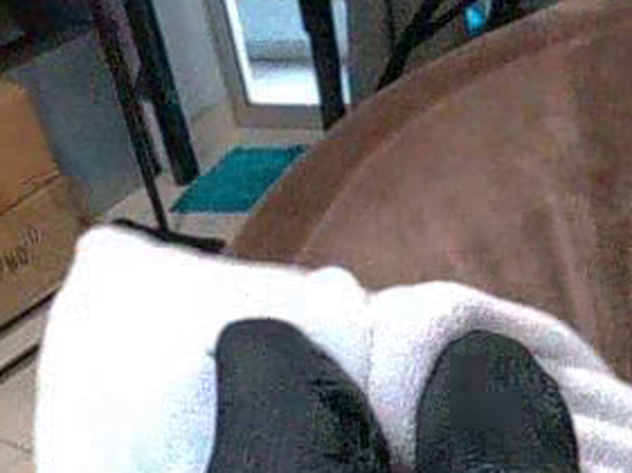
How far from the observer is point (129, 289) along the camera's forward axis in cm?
12.5

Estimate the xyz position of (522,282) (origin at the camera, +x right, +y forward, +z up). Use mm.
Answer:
(146, 645, -34)

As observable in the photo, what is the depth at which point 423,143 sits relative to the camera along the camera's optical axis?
0.65 meters

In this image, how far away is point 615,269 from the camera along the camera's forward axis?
0.64 meters

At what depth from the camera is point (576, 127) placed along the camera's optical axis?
64.6 cm

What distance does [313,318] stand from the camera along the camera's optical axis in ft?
0.33

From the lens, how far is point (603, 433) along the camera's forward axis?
0.11 m

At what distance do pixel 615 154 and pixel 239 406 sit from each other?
1.978ft

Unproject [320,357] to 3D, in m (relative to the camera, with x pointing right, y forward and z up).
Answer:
(0.000, 0.086, -0.012)

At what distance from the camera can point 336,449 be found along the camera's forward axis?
0.230 feet

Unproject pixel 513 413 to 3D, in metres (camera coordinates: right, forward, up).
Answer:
(0.017, 0.077, -0.015)

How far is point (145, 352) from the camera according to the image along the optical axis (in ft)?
0.37

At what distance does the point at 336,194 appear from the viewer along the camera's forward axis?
640 millimetres

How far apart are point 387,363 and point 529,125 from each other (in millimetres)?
581
